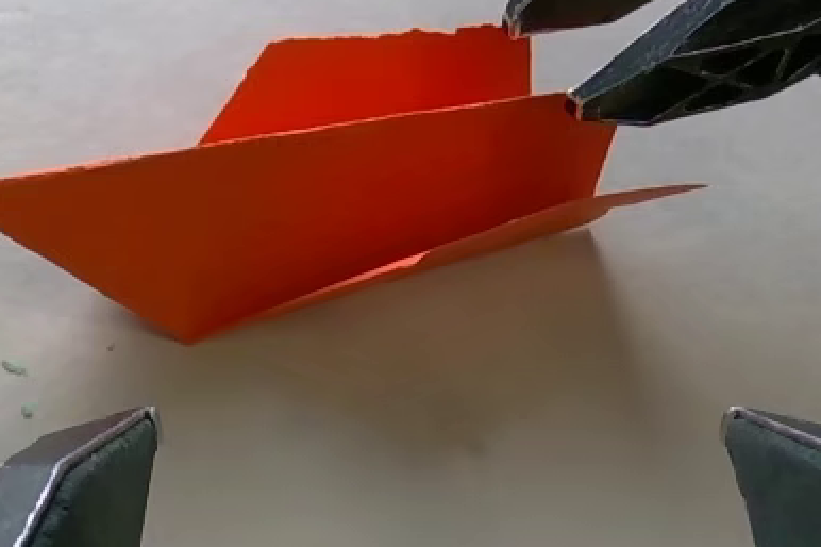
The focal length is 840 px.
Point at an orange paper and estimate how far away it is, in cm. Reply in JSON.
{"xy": [366, 160], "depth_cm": 15.7}
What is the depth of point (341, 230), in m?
0.17
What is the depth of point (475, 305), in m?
0.19
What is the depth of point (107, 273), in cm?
14.5
